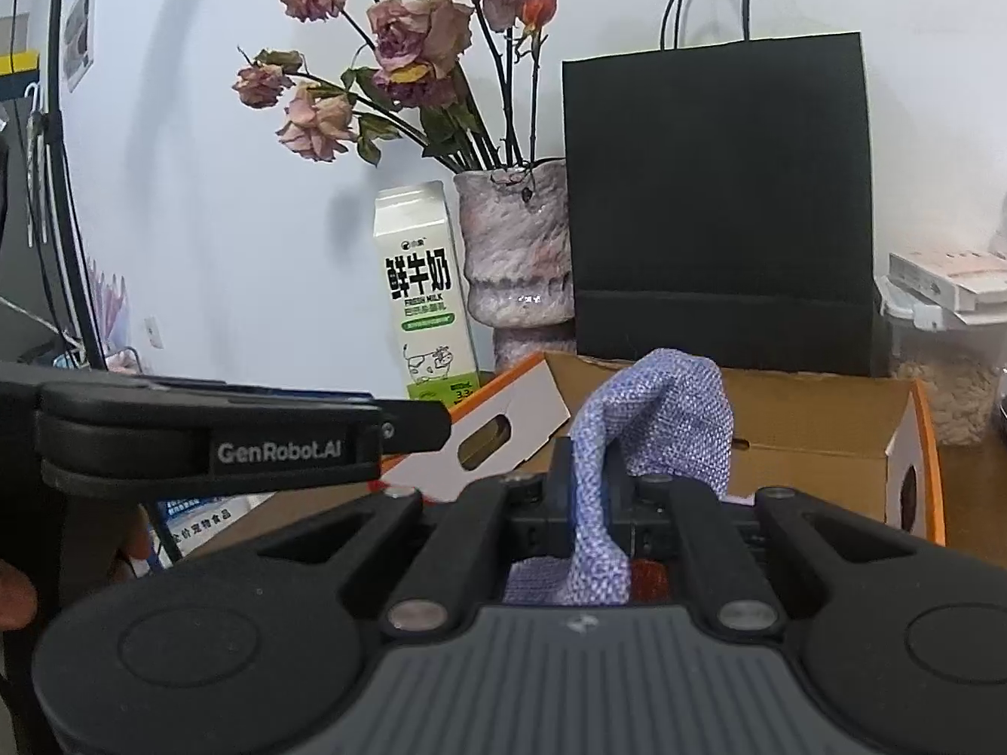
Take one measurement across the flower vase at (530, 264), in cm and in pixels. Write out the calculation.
Real span: about 10.1 cm
Edges: (463, 271), (570, 260)
Span in the image = sqrt((570 - 463)^2 + (271 - 260)^2) = 108 px
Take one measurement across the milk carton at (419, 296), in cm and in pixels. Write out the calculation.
Real span: about 6.8 cm
Edges: (390, 302), (461, 288)
Span in the image = sqrt((461 - 390)^2 + (302 - 288)^2) = 72 px
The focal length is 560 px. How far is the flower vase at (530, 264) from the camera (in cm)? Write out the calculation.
Distance = focal length * real span / span in the image = 560 * 10.1 / 108 = 52.4 cm
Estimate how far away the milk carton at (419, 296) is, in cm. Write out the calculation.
Distance = focal length * real span / span in the image = 560 * 6.8 / 72 = 52.9 cm
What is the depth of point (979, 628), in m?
0.044
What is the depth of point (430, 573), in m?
0.065
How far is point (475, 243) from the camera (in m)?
0.500
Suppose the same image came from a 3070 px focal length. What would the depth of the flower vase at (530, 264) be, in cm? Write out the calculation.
Distance = focal length * real span / span in the image = 3070 * 10.1 / 108 = 287.1 cm
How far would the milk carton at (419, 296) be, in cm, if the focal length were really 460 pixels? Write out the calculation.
Distance = focal length * real span / span in the image = 460 * 6.8 / 72 = 43.4 cm
